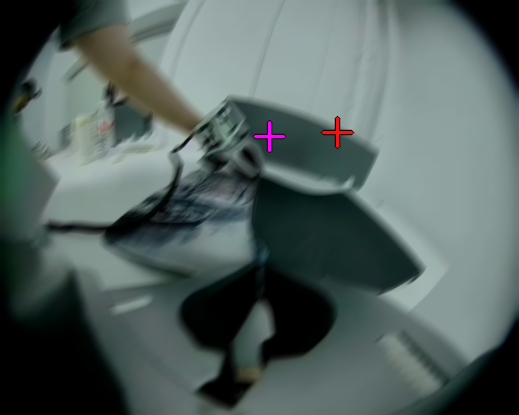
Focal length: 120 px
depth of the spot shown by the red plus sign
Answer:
44.4 centimetres
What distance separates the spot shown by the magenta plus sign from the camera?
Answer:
49.1 centimetres
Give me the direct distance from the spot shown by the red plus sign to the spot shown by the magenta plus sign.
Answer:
30.6 centimetres
